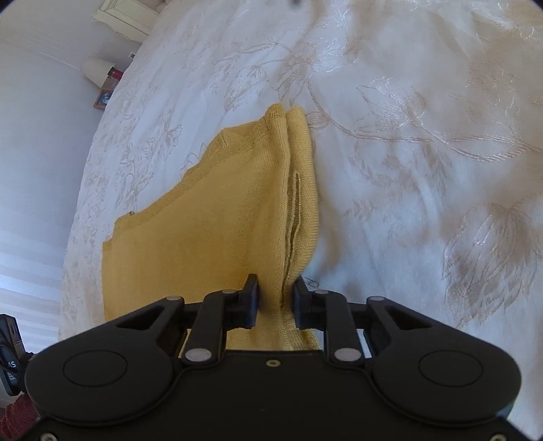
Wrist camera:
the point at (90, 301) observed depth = 0.451 m
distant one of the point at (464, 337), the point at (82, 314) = The point at (82, 314)
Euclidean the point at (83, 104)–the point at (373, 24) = 2.058 m
